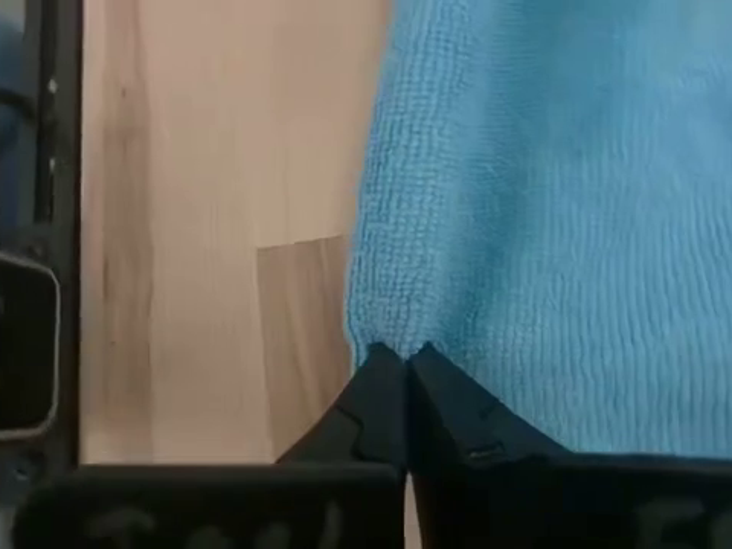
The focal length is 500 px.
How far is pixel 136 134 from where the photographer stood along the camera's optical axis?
0.487 ft

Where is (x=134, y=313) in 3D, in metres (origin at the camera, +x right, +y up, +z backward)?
(-0.065, -0.011, -0.136)

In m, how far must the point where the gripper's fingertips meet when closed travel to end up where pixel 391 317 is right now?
0.010

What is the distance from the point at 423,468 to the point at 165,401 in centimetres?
8.0

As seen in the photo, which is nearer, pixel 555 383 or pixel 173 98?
pixel 555 383

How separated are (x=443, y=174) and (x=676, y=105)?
0.063 meters

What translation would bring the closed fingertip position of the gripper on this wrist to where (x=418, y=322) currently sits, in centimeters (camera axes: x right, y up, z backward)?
(0.6, 0.8, -0.3)

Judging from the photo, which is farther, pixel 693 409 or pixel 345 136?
pixel 345 136

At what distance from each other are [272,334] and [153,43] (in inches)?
4.06

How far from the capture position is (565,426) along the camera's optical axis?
112 millimetres

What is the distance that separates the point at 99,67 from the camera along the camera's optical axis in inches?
6.14

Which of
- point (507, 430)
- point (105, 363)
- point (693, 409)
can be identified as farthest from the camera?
point (105, 363)

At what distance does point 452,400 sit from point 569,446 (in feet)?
0.168

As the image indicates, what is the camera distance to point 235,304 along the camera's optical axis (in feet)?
0.436

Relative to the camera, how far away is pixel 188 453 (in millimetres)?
126

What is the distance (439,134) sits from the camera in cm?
11.9

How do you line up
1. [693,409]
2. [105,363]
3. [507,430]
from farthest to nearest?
1. [105,363]
2. [693,409]
3. [507,430]

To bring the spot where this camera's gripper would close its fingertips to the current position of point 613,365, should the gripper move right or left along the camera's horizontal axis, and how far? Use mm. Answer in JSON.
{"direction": "right", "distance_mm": 50}

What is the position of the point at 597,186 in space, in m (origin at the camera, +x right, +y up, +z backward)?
(0.057, 0.022, -0.124)

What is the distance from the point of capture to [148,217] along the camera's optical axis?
142 mm

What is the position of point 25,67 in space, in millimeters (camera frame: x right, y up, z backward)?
(-114, 69, -159)

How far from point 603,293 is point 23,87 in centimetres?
18.5

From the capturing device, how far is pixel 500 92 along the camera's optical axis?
0.127m

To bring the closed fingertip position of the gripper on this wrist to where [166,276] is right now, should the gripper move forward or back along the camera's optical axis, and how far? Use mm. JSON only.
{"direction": "forward", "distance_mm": 28}

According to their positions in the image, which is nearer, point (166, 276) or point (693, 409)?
point (693, 409)

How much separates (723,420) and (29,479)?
16.7cm

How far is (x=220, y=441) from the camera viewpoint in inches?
4.94
